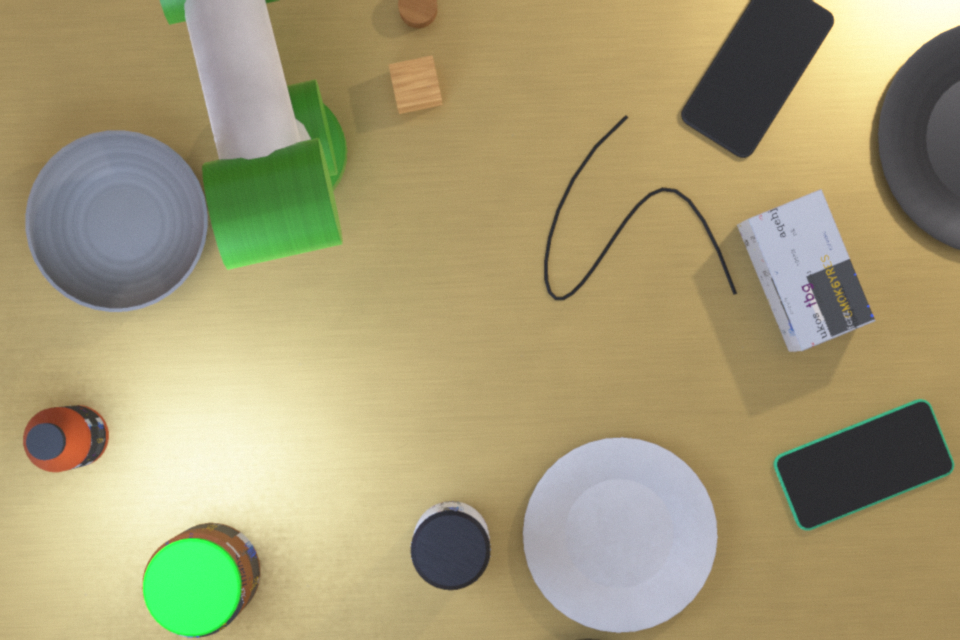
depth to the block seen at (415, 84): 1.79 meters.
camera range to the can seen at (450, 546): 1.70 meters.
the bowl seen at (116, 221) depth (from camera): 1.82 meters.
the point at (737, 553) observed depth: 1.82 meters.
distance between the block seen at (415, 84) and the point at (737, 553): 0.50 meters.
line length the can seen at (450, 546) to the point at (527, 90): 0.42 meters.
